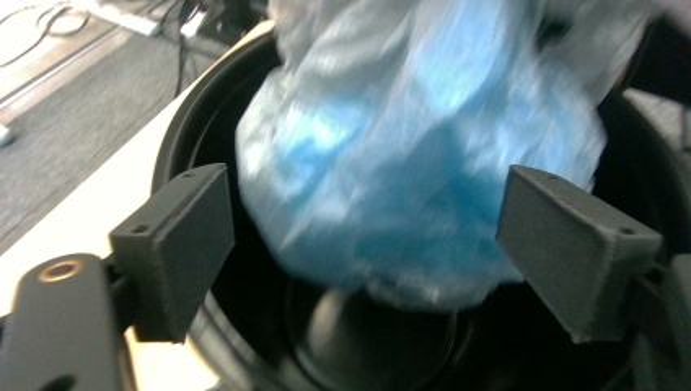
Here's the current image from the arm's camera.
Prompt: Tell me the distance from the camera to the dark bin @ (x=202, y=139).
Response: 0.6 ft

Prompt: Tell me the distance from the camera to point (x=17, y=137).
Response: 4.2 ft

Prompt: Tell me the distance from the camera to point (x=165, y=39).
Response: 5.4 ft

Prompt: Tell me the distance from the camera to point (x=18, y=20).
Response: 5.4 ft

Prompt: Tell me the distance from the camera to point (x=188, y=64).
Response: 5.1 ft

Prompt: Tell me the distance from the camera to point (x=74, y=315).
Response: 0.2 ft

